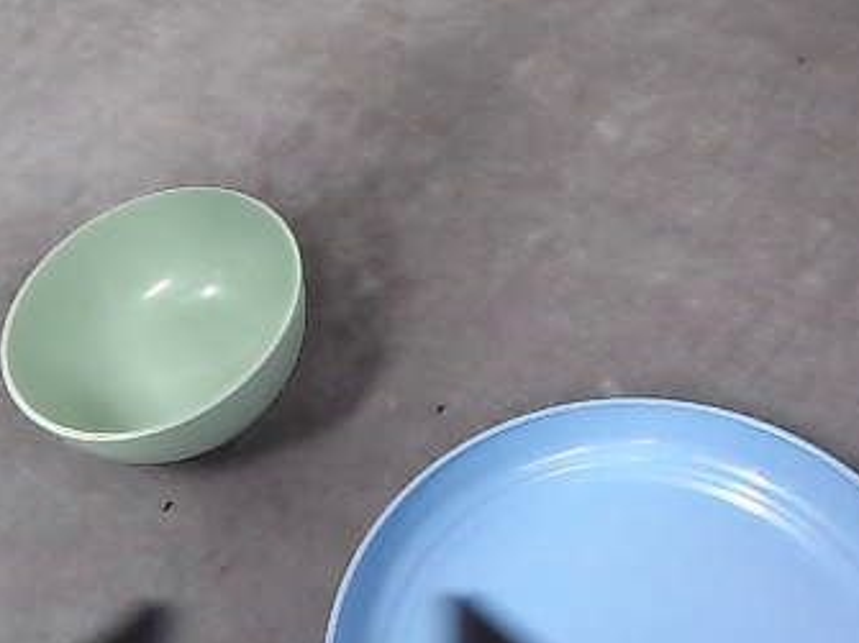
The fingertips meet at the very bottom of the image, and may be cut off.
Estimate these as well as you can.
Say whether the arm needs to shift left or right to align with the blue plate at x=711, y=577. Easy: right.
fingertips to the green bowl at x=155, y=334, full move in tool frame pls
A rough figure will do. The TCP reaches the green bowl at x=155, y=334 after a tool-frame translation of 7 cm left, 12 cm down and 41 cm forward.
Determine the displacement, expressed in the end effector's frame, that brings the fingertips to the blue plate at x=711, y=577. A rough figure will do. The gripper should go 14 cm right, 15 cm down and 24 cm forward.
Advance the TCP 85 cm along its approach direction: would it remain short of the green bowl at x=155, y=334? no
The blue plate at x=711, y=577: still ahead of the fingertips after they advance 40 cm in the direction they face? no
